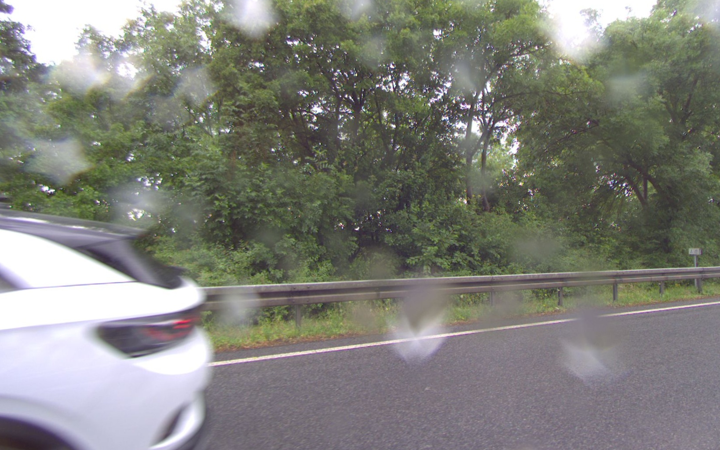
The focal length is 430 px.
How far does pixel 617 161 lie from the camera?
17952mm

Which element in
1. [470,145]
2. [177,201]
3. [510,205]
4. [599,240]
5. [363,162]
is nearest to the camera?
[177,201]

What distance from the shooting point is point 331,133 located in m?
11.0

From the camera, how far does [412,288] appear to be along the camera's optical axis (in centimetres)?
742

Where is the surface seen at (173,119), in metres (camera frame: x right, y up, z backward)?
(-5.45, 2.95, -13.02)

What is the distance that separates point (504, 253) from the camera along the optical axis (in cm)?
1156

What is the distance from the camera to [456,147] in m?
13.6

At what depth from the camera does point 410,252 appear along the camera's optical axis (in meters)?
11.4

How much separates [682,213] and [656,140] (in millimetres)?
5715

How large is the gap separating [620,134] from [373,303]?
9.78 m

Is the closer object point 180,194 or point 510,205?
point 180,194

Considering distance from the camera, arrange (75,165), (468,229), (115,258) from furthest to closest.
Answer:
(468,229), (75,165), (115,258)

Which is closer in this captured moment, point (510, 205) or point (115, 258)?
point (115, 258)

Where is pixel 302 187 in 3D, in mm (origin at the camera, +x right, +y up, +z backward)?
(-1252, 782, -9528)

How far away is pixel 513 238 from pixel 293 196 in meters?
5.83

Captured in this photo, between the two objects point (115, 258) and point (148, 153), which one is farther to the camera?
point (148, 153)

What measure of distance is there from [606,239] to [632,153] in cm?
327

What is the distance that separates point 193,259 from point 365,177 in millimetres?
9687

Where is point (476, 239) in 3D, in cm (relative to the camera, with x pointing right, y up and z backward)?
(301, -35, -1107)

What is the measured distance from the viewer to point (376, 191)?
10.5 metres

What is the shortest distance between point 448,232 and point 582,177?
7.11 metres

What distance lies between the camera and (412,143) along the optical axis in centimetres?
1281

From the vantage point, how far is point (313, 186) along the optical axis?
931cm
